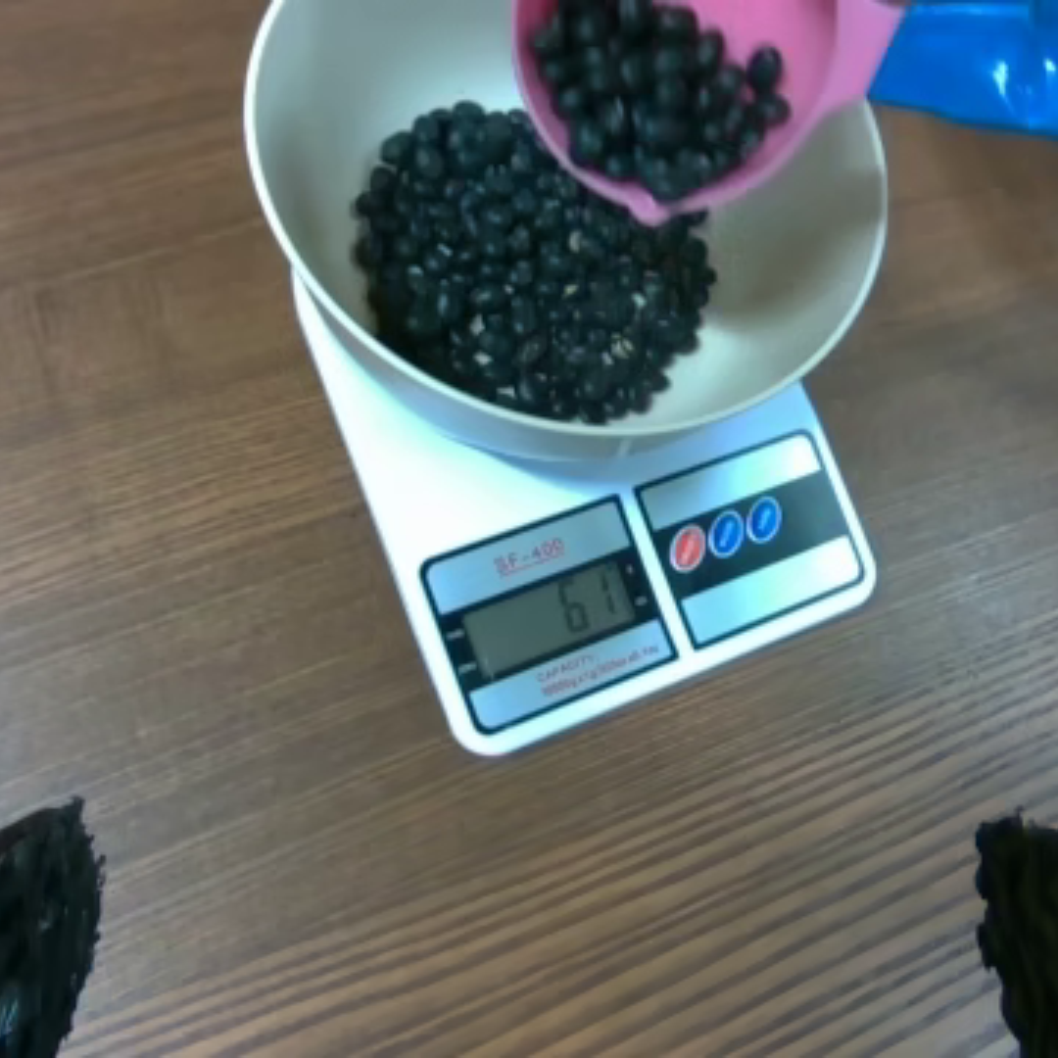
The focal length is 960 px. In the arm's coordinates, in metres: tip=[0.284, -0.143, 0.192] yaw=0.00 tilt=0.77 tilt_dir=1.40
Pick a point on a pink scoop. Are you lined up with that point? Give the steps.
Pink scoop: pixel (824, 54)
Spot straight below the gripper: (442, 839)
Error right in the picture ~ 0.061 m
Error up in the picture ~ 0.154 m
Picture right, in the arm's axes = (cos(yaw), sin(yaw)) = (cos(0.00), sin(0.00)) = (1.000, 0.000)
Picture up, in the arm's axes = (-sin(yaw), cos(yaw)) = (0.000, 1.000)
Move = error right * picture right + error up * picture up = 0.061 * (1.000, 0.000) + 0.154 * (0.000, 1.000) = (0.061, 0.154) m
New position = tip + move = (0.284, -0.143) + (0.061, 0.154) = (0.345, 0.011) m
Distance to move = sqrt(0.061**2 + 0.154**2) = 0.166 m
Lined up (within 0.02 m)? 0.166 >= 0.02, so no
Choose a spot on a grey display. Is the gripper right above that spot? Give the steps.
Grey display: pixel (574, 606)
Spot straight below the gripper: (442, 839)
Error right in the picture ~ 0.036 m
Error up in the picture ~ 0.069 m
Picture right, in the arm's axes = (cos(yaw), sin(yaw)) = (cos(0.00), sin(0.00)) = (1.000, 0.000)
Picture up, in the arm's axes = (-sin(yaw), cos(yaw)) = (0.000, 1.000)
Move = error right * picture right + error up * picture up = 0.036 * (1.000, 0.000) + 0.069 * (0.000, 1.000) = (0.036, 0.069) m
New position = tip + move = (0.284, -0.143) + (0.036, 0.069) = (0.320, -0.074) m
Distance to move = sqrt(0.036**2 + 0.069**2) = 0.078 m
Lined up (within 0.02 m)? 0.078 >= 0.02, so no
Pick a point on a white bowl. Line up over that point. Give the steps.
White bowl: pixel (360, 63)
Spot straight below the gripper: (442, 839)
Error right in the picture ~ -0.038 m
Error up in the picture ~ 0.210 m
Picture right, in the arm's axes = (cos(yaw), sin(yaw)) = (cos(0.00), sin(0.00)) = (1.000, 0.000)
Picture up, in the arm's axes = (-sin(yaw), cos(yaw)) = (0.000, 1.000)
Move = error right * picture right + error up * picture up = -0.038 * (1.000, 0.000) + 0.210 * (0.000, 1.000) = (-0.038, 0.210) m
New position = tip + move = (0.284, -0.143) + (-0.038, 0.210) = (0.246, 0.067) m
Distance to move = sqrt((-0.038)**2 + 0.210**2) = 0.213 m
Lined up before the move (within 0.02 m)? 0.213 >= 0.02, so no
